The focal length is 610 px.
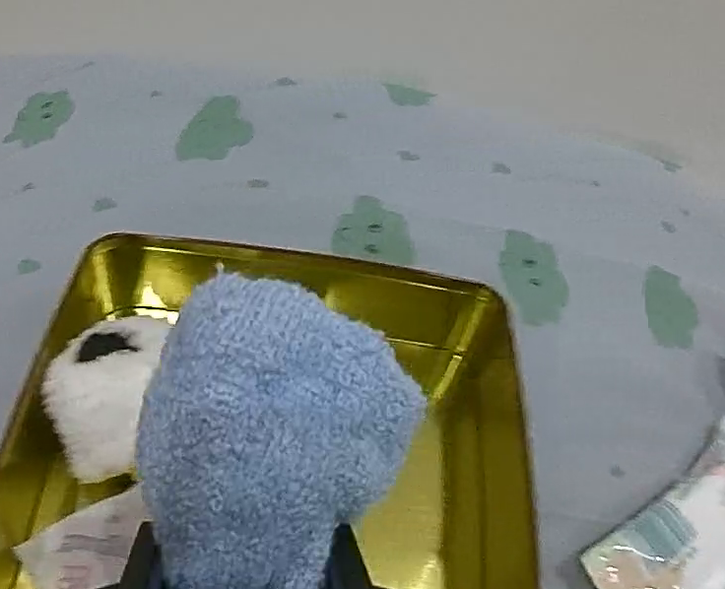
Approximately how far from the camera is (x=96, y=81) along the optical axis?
40.5cm

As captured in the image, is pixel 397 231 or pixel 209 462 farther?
pixel 397 231

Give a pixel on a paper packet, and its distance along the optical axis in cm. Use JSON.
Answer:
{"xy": [81, 550], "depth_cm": 18.2}

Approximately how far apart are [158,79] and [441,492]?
13.59 inches

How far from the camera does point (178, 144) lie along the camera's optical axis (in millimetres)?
367

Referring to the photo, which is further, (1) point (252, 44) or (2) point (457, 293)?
(1) point (252, 44)

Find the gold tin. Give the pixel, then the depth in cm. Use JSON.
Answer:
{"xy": [509, 485], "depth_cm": 21.2}

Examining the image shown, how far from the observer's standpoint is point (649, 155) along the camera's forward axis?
1.470ft

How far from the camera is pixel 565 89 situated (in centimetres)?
42.5

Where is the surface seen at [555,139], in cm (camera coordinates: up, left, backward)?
(11.9, -14.8, -43.6)

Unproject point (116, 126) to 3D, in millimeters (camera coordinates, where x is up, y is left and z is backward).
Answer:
(116, 158, -372)

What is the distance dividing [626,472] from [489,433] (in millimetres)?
87

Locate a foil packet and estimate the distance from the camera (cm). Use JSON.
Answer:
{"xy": [696, 584], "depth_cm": 21.0}

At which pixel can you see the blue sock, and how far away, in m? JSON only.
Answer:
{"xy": [265, 485], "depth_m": 0.099}

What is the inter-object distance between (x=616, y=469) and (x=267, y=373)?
0.225 metres

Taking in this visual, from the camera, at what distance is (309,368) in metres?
0.111

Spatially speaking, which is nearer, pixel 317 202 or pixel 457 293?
pixel 457 293

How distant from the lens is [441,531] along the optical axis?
0.769 feet

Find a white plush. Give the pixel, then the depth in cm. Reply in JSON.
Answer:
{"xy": [100, 402], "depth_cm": 19.2}

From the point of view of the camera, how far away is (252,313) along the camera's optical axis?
11.2 centimetres

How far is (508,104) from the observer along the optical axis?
1.452 feet
